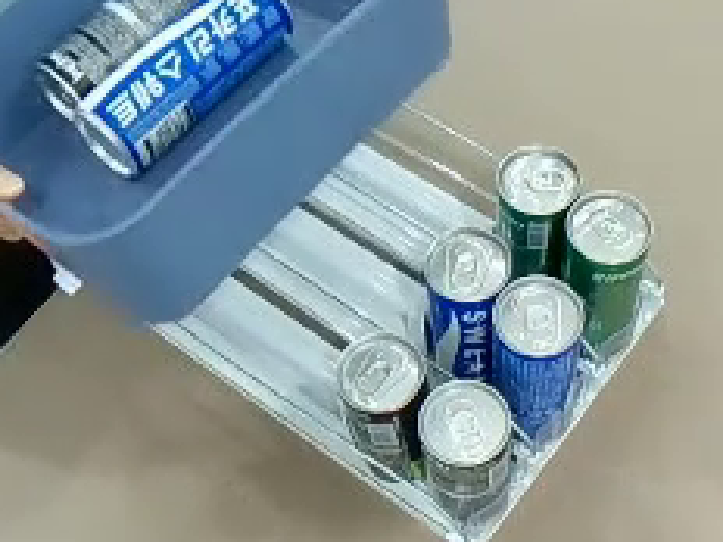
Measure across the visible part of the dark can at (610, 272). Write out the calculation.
Real span ≈ 4.5 cm
Edge pixels: (566, 269), (640, 274)
Span in pixels = sqrt((640 - 566)^2 + (274 - 269)^2) = 74 px
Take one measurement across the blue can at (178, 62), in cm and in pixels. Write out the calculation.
Real span ≈ 5.3 cm
Edge pixels: (155, 37), (216, 104)
Span in pixels = sqrt((216 - 155)^2 + (104 - 37)^2) = 91 px
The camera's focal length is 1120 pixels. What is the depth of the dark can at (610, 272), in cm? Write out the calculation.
Depth = focal length * real span / span in pixels = 1120 * 4.5 / 74 = 68.1 cm
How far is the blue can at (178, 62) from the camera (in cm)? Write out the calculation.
Depth = focal length * real span / span in pixels = 1120 * 5.3 / 91 = 65.2 cm
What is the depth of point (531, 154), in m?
0.684
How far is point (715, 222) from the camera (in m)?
0.815
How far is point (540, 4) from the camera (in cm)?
92.5
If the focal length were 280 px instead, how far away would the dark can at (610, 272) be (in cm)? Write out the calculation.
Depth = focal length * real span / span in pixels = 280 * 4.5 / 74 = 17.0 cm
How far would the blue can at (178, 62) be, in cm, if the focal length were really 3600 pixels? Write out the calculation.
Depth = focal length * real span / span in pixels = 3600 * 5.3 / 91 = 209.7 cm
